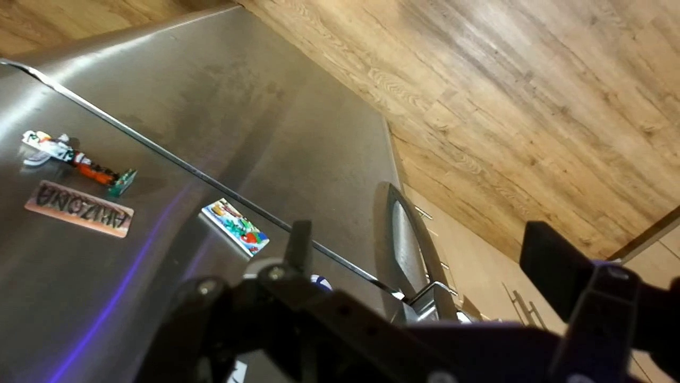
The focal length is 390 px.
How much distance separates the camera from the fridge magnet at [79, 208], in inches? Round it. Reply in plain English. Measured from the camera, the fridge magnet at [79, 208] is 15 in away.
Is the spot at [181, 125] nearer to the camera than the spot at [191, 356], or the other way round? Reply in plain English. The spot at [191, 356] and the spot at [181, 125] differ in depth, and the closer of them is the spot at [191, 356].
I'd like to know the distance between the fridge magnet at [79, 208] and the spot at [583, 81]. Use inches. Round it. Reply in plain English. A string stretched from the fridge magnet at [79, 208] to the spot at [583, 81] would measure 64 in.
